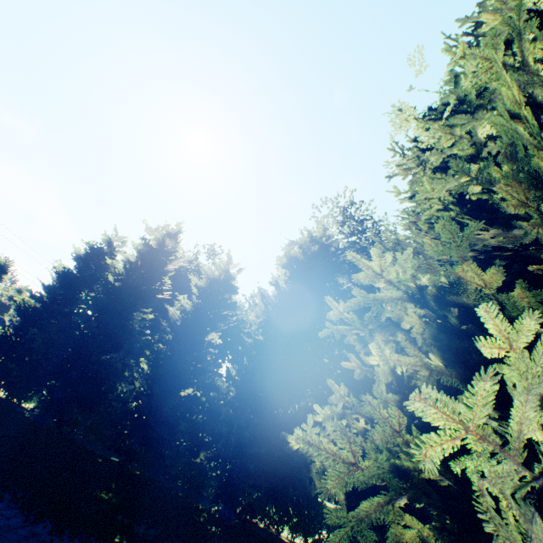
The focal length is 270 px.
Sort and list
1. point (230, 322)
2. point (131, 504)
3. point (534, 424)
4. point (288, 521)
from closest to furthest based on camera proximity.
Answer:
point (534, 424) → point (131, 504) → point (288, 521) → point (230, 322)

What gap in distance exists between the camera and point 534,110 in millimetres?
5406

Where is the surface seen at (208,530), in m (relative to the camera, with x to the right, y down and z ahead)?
(-2.19, 8.98, 9.41)

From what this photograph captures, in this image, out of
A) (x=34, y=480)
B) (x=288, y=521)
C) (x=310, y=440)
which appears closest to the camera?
(x=310, y=440)

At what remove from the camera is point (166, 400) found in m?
12.6

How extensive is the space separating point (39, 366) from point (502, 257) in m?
21.8

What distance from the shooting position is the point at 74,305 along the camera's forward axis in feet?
58.4

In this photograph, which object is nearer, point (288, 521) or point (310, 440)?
point (310, 440)

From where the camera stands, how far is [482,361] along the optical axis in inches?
168

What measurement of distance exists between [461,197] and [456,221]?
168cm

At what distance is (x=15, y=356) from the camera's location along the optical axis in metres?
14.2

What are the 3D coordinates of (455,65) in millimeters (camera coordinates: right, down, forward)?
(6655, -7454, 9836)

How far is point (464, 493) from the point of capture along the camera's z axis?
3266 mm

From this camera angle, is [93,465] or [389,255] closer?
[389,255]

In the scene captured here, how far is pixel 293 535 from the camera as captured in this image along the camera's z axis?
12.0 meters

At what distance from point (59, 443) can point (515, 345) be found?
651 inches

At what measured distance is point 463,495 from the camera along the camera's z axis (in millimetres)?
3303

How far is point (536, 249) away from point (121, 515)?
12.6 m

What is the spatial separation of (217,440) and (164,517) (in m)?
2.98

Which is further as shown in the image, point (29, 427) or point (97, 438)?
point (29, 427)

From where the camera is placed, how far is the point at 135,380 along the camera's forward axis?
1452 cm

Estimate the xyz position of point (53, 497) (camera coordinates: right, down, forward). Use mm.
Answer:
(-5805, 6031, 7242)

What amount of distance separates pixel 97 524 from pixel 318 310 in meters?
11.1
